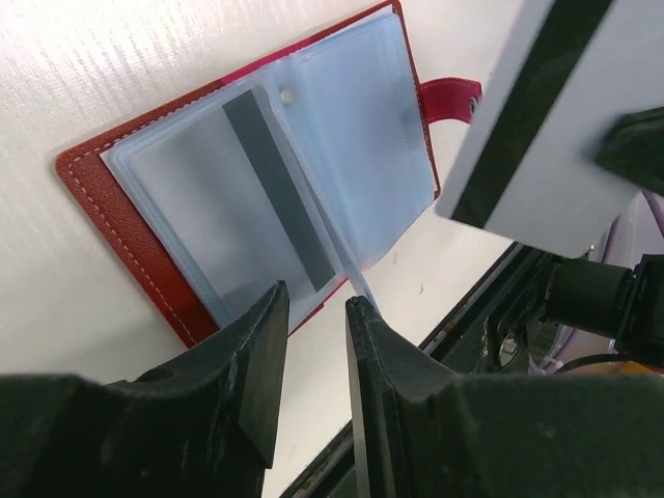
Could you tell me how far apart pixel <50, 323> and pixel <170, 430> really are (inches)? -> 3.6
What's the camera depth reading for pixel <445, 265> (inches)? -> 10.2
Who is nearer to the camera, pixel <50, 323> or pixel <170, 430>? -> pixel <170, 430>
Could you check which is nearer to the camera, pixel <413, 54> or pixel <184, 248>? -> pixel <184, 248>
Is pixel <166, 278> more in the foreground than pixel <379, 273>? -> Yes.
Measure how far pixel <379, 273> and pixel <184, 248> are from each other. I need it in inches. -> 4.3
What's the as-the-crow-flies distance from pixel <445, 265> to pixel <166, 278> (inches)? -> 7.0
